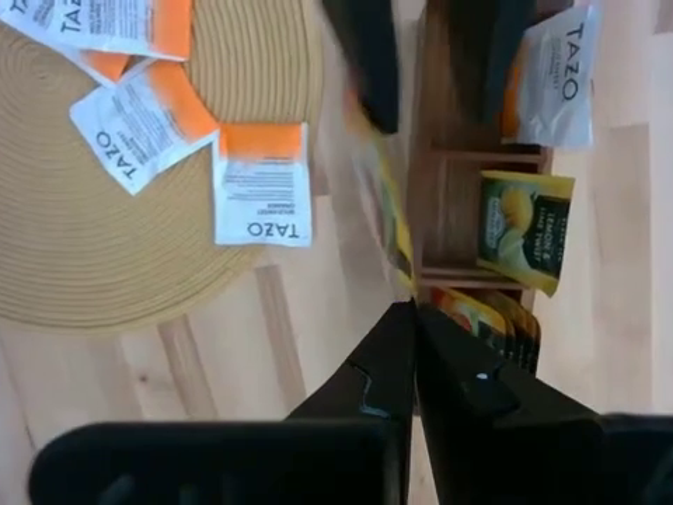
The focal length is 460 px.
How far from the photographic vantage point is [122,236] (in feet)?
1.085

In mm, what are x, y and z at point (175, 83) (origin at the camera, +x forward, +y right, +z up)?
(297, -101, 107)

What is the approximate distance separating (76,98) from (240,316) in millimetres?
179

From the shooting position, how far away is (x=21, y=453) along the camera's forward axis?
15.13 inches

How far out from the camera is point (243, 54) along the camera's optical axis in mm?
295

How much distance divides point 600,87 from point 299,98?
0.643 ft

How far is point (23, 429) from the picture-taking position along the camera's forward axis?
14.91 inches

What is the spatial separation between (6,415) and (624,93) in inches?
20.06

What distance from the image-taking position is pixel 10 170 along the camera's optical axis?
1.068ft

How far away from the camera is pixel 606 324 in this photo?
319mm

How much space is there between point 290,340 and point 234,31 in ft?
0.694

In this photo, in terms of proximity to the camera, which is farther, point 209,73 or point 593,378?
point 593,378

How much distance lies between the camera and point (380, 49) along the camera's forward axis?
9.1 cm

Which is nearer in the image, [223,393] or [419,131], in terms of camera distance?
[419,131]

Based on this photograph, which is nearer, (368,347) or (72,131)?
(368,347)

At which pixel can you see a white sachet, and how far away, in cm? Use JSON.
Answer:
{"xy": [557, 77], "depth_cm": 22.3}

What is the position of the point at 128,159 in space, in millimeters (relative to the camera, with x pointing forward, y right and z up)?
(312, -136, 61)

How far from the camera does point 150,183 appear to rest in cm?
31.9
